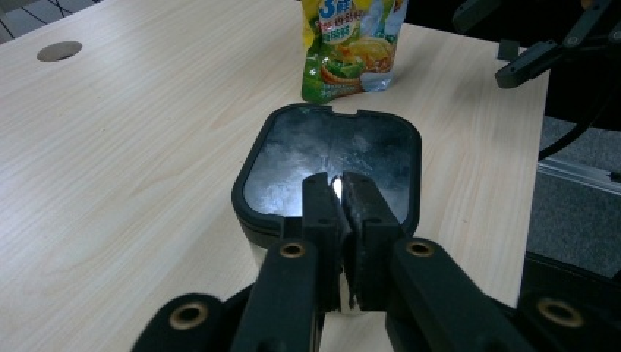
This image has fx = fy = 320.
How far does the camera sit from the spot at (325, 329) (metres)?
Maybe 0.175 m.
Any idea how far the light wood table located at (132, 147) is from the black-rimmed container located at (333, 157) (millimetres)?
My estimate is 206 mm.
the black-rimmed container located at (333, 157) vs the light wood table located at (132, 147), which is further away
The light wood table is the farther one.
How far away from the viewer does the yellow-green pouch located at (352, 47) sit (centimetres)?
That's 27.2 cm.
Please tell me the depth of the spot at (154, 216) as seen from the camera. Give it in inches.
It's roughly 8.8 in from the lens.
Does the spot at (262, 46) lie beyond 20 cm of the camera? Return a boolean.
True
